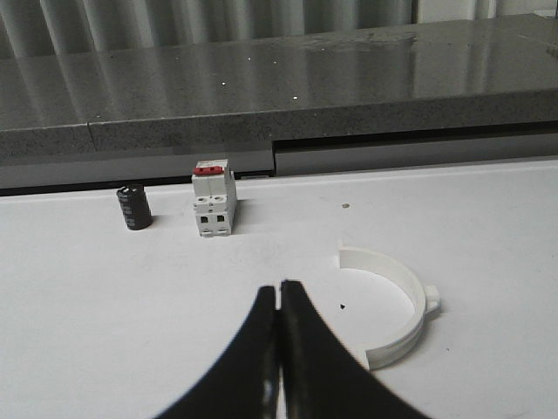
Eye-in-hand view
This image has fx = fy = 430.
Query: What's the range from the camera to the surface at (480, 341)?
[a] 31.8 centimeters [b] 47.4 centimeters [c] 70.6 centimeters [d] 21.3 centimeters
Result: [a]
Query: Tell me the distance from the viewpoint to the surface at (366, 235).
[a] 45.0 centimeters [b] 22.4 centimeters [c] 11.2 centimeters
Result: [a]
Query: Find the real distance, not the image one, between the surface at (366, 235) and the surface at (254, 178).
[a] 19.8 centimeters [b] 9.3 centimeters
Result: [a]
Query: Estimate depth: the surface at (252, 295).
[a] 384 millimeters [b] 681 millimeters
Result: [a]
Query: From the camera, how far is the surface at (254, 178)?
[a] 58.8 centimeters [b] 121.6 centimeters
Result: [a]
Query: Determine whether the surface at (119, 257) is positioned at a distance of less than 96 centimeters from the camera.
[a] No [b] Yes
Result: [b]
